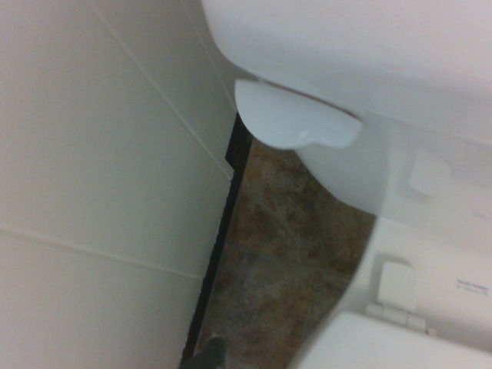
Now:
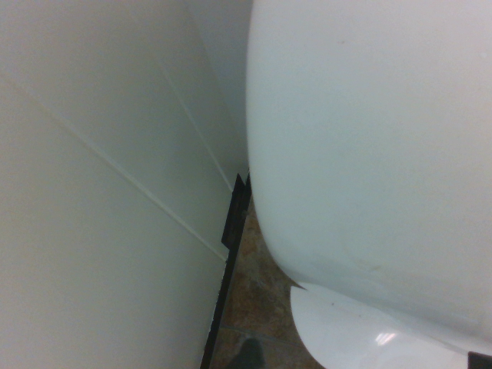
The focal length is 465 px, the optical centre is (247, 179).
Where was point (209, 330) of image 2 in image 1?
[214, 241]
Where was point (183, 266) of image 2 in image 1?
[187, 167]
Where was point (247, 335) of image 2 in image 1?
[251, 253]
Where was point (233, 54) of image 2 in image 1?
out of view
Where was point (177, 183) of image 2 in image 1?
[179, 83]
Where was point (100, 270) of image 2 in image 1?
[108, 137]
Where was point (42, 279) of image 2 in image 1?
[58, 122]
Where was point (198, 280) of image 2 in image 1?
[203, 187]
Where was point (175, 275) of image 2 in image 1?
[179, 172]
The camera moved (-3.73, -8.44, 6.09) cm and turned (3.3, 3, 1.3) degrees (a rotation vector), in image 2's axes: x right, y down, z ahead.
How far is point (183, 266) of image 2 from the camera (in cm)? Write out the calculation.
Same point in image 1: (187, 167)
Lens distortion: small
Corrected for the turn = (187, 167) rotated by (-3.3, -3, -1.3) degrees = (162, 195)
Shift in y = 195 - 266 = -71 px
Pixels from centre = 195 - 179 = 16 px
Depth = (focal length * move down - pixels from centre * move ahead) / shift = (465 * (-8.44) - 16 * 6.09) / (-71) = (-3924.6 - 97.44) / (-71) = -4022.04 / (-71) = 56.6 cm
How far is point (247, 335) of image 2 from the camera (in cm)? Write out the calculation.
Same point in image 1: (251, 253)
Lens distortion: small
Corrected for the turn = (251, 253) rotated by (-3.3, -3, -1.3) degrees = (229, 281)
Shift in y = 281 - 335 = -54 px
Pixels from centre = 281 - 179 = 102 px
Depth = (focal length * move down - pixels from centre * move ahead) / shift = (465 * (-8.44) - 102 * 6.09) / (-54) = (-3924.6 - 621.18) / (-54) = -4545.78 / (-54) = 84.2 cm
